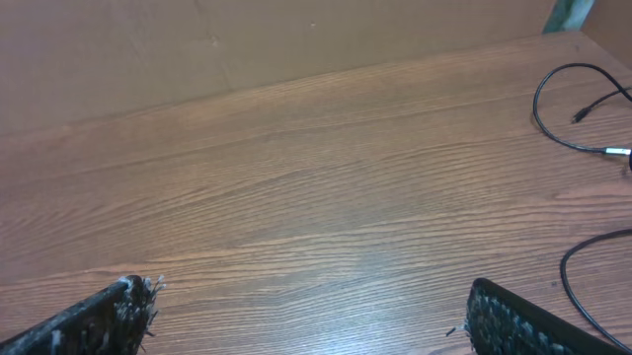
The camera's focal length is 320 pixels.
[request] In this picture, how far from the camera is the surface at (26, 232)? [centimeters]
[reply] 53.6 centimeters.
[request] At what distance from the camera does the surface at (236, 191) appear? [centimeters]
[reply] 52.4 centimeters.
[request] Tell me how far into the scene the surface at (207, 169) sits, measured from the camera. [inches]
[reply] 22.2 inches.
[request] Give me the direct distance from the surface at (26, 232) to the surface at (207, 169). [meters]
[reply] 0.319 meters.
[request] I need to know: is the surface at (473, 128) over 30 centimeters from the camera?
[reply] Yes.
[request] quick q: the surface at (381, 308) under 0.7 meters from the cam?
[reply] Yes.
